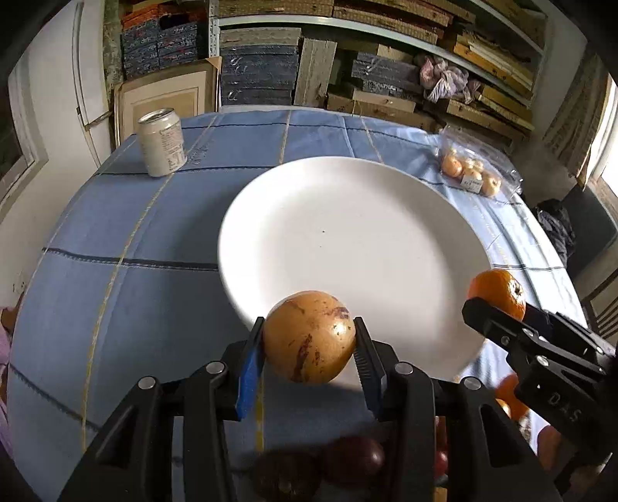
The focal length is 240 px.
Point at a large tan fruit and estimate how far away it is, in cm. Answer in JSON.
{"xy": [309, 331], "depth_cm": 9.1}
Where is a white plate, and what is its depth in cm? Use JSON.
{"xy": [357, 231], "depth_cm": 23.2}
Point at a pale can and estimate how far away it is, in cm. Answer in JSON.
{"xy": [159, 131], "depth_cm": 21.9}
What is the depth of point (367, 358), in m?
0.087
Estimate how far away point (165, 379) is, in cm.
13.5
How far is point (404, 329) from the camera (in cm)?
17.4
